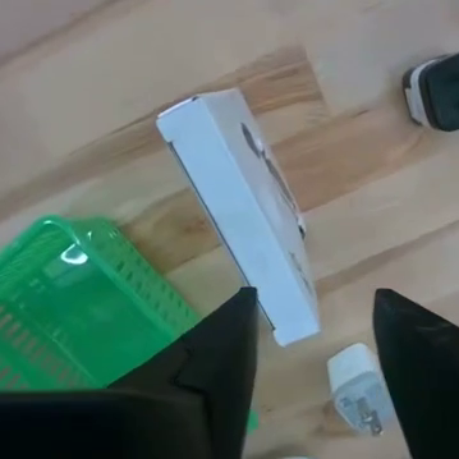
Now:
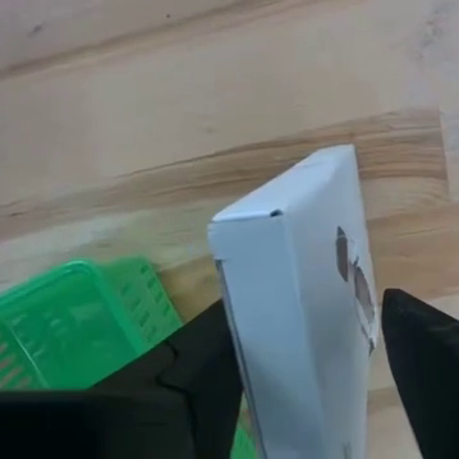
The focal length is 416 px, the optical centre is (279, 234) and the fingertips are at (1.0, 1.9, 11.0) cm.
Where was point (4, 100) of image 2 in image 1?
out of view
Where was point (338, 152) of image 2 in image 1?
[228, 90]
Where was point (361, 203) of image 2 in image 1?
[258, 127]
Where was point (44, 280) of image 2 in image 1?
[24, 237]
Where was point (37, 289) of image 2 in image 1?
[21, 246]
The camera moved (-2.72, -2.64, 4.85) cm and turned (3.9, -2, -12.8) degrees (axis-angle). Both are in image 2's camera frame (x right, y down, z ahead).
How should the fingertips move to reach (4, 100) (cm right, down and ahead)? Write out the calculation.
In image 1: out of view, so can't triangulate
Estimated depth ≈ 18.2 cm
Right of the camera ≈ -12.2 cm
Down from the camera ≈ -6.0 cm
From the fingertips = (right, down, depth) - fingertips = (-12.2, -6.0, 18.2) - (1.0, 1.9, 11.0) = (-13.2, -7.9, 7.2) cm
If I closed now, would that point be between the fingertips? no
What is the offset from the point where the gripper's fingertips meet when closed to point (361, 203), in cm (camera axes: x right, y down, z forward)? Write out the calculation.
In image 1: (258, 127)
Lens distortion: small
Without the rotation = (258, 127) rotated by (-3.9, 2, 12.8) degrees = (293, 156)
Shift in x = 293 - 361 = -68 px
Pixels from centre = 293 - 279 = 14 px
Depth = (focal length * move right - pixels from centre * move ahead) / shift = (416 * (-2.72) - 14 * 4.85) / (-68) = (-1131.52 - 67.9) / (-68) = -1199.42 / (-68) = 17.6 cm
Right of the camera = (x - centre x) * depth / focal length = (361 - 279) * 17.6 / 416 = 3.5 cm
Down from the camera = (y - centre y) * depth / focal length = (203 - 234) * 17.6 / 416 = -1.3 cm
From the fingertips = (right, down, depth) - fingertips = (3.5, -1.3, 17.6) - (1.0, 1.9, 11.0) = (2.5, -3.2, 6.6) cm
If I closed now, would that point be between the fingertips? no
